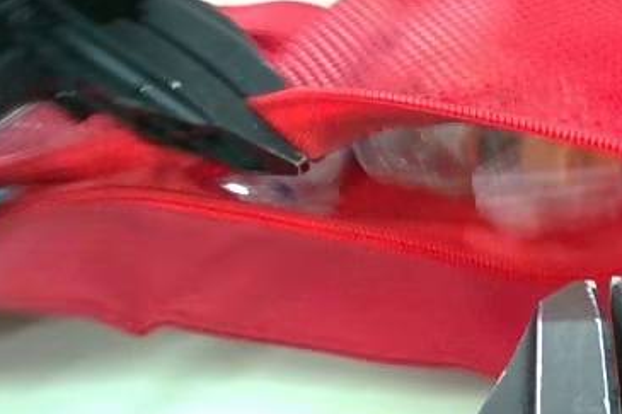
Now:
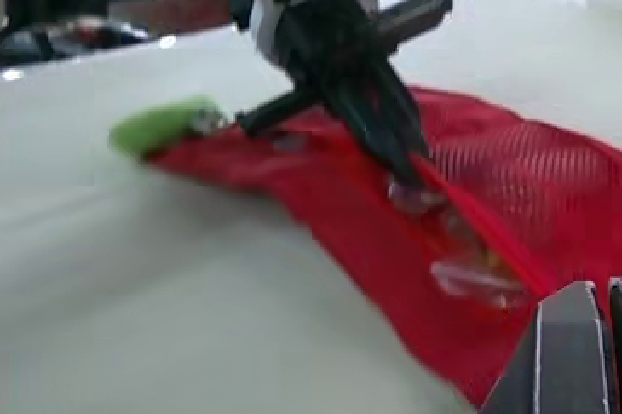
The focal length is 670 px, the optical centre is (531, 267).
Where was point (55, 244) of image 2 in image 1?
out of view
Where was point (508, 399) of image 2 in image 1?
on the gripper
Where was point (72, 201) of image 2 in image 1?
out of view
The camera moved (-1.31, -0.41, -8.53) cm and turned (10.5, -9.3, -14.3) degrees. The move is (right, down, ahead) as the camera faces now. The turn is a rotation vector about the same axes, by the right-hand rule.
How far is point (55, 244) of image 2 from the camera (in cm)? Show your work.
In image 1: out of view, so can't triangulate
Depth by eye ≈ 35.5 cm
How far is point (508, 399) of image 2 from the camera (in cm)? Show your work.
In image 1: it moves with the camera, so can't triangulate
Depth by eye ≈ 7.0 cm
